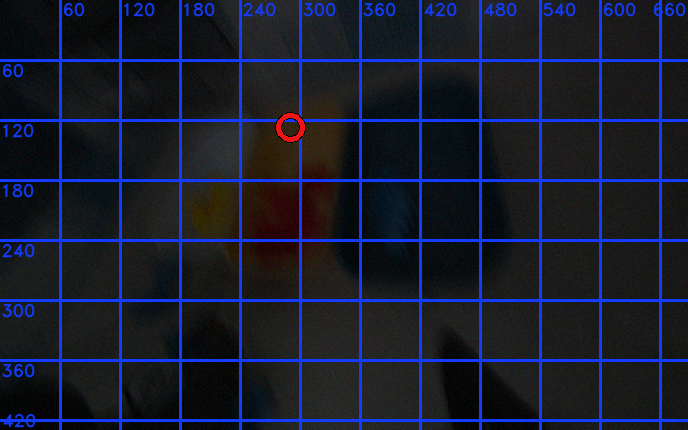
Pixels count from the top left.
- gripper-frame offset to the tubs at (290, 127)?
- left: 0.09 m, up: 0.03 m, forward: 0.37 m
